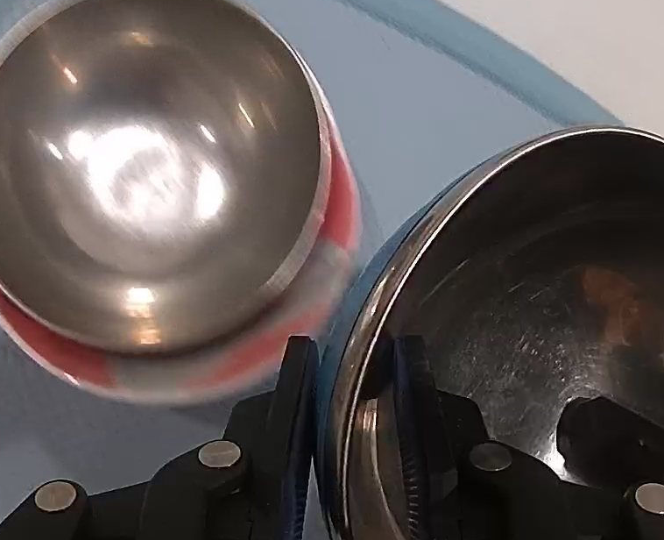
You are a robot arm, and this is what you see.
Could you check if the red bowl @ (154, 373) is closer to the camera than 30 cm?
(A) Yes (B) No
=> A
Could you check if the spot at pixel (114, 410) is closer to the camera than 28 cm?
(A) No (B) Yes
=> B
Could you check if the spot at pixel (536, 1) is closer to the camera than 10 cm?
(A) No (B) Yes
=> A
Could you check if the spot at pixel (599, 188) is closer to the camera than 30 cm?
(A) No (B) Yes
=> B
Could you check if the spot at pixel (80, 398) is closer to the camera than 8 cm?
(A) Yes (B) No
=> B
